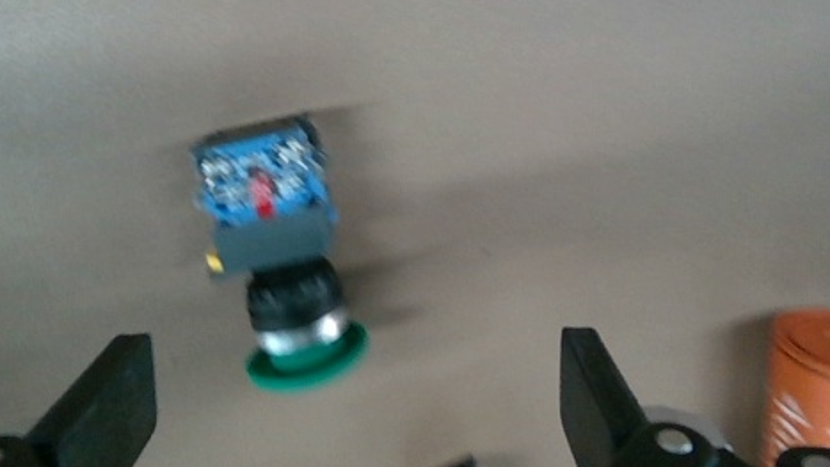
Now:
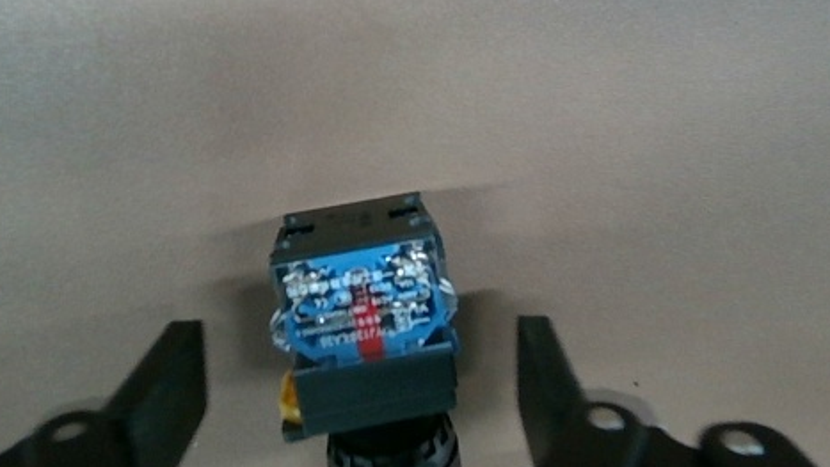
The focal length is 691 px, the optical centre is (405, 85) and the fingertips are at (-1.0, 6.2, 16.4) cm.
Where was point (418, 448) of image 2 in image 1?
[304, 283]
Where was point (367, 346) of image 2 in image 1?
[262, 210]
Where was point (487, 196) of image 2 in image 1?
[359, 111]
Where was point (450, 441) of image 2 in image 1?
[331, 281]
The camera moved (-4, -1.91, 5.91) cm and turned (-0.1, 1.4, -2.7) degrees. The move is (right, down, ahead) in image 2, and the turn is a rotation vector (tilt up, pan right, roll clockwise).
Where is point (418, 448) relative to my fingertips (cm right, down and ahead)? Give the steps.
Match in image 1: (304, 283)
Lens distortion: small
Corrected for the turn = (304, 283) rotated by (0.1, -1.4, 2.7) degrees = (278, 277)
Disparity in y = 277 - 448 = -171 px
Pixels from centre = 277 - 85 = 192 px
Depth = (focal length * move down - pixels from centre * move ahead) / disparity = (691 * (-1.91) - 192 * 5.91) / (-171) = (-1319.81 - 1134.72) / (-171) = -2454.53 / (-171) = 14.4 cm
Right of the camera = (x - centre x) * depth / focal length = (418 - 405) * 14.4 / 691 = 0.3 cm
Down from the camera = (y - centre y) * depth / focal length = (448 - 85) * 14.4 / 691 = 7.6 cm
Offset = (right, down, depth) - fingertips = (0.3, 7.6, 14.4) - (-1.0, 6.2, 16.4) = (1.3, 1.4, -2.0) cm
Between the fingers? maybe
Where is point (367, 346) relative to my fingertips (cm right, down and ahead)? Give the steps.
Match in image 1: (262, 210)
Lens distortion: small
Corrected for the turn = (262, 210) rotated by (0.1, -1.4, 2.7) degrees = (239, 202)
Disparity in y = 202 - 346 = -144 px
Pixels from centre = 202 - 85 = 117 px
Depth = (focal length * move down - pixels from centre * move ahead) / disparity = (691 * (-1.91) - 117 * 5.91) / (-144) = (-1319.81 - 691.47) / (-144) = -2011.28 / (-144) = 14.0 cm
Right of the camera = (x - centre x) * depth / focal length = (367 - 405) * 14.0 / 691 = -0.8 cm
Down from the camera = (y - centre y) * depth / focal length = (346 - 85) * 14.0 / 691 = 5.3 cm
Offset = (right, down, depth) - fingertips = (-0.8, 5.3, 14.0) - (-1.0, 6.2, 16.4) = (0.2, -0.9, -2.4) cm
Between the fingers? maybe
